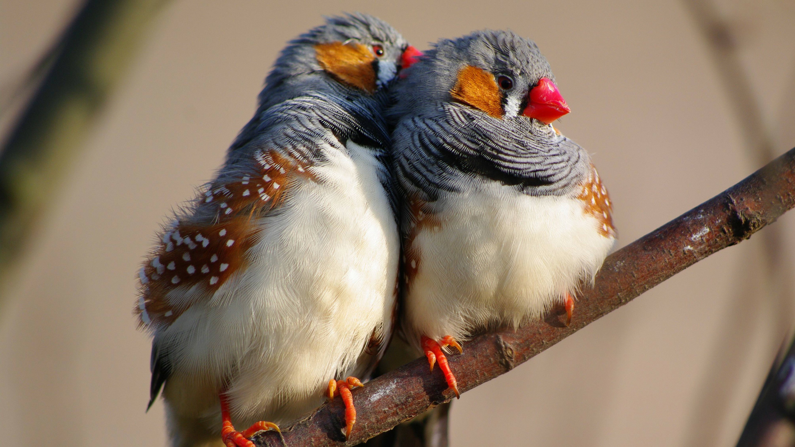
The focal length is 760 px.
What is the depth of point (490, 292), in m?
0.15
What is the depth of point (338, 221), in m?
0.15
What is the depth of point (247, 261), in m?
0.15
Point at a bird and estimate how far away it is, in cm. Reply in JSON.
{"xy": [489, 195], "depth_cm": 15.0}
